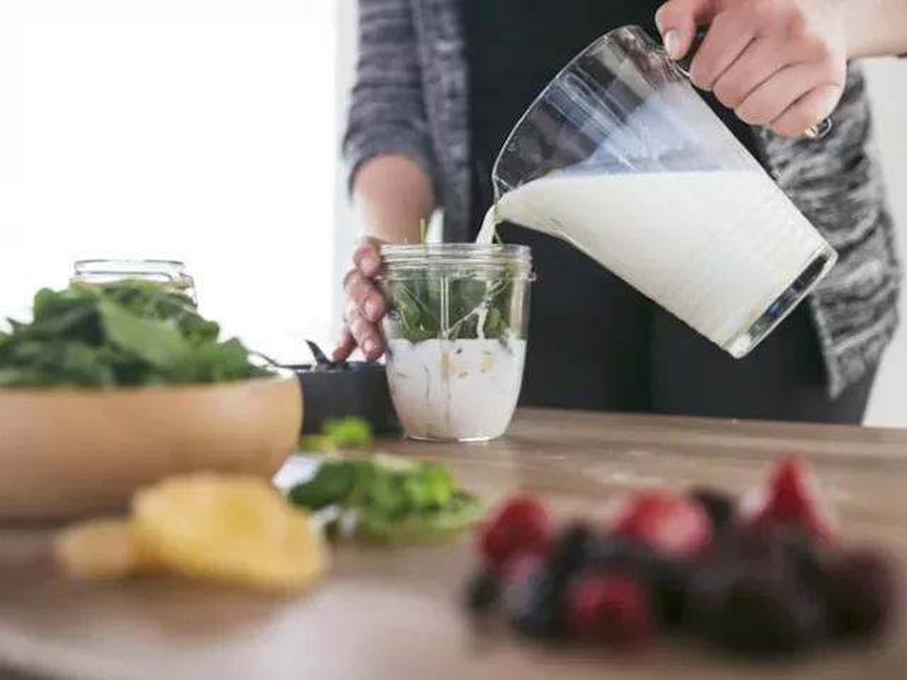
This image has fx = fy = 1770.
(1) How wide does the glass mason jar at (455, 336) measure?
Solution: 8.6cm.
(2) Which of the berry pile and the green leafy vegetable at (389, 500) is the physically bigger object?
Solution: The berry pile.
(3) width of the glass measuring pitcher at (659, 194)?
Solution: 10.9cm.
